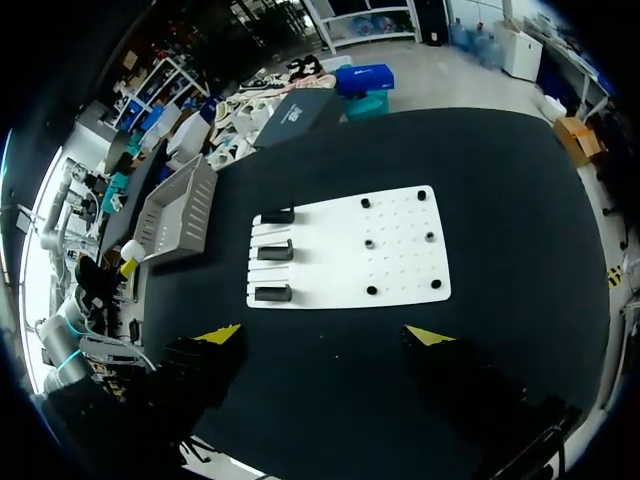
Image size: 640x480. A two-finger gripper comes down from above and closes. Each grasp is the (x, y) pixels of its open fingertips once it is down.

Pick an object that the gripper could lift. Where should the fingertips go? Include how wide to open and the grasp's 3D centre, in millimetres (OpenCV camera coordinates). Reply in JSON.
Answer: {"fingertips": [[279, 281], [279, 309]], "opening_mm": 41, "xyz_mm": [-65, 64, 296]}

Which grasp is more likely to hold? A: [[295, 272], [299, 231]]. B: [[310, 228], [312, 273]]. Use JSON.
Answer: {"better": "A", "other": "slips"}

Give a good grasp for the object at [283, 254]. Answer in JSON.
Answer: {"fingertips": [[281, 268], [282, 242]]}

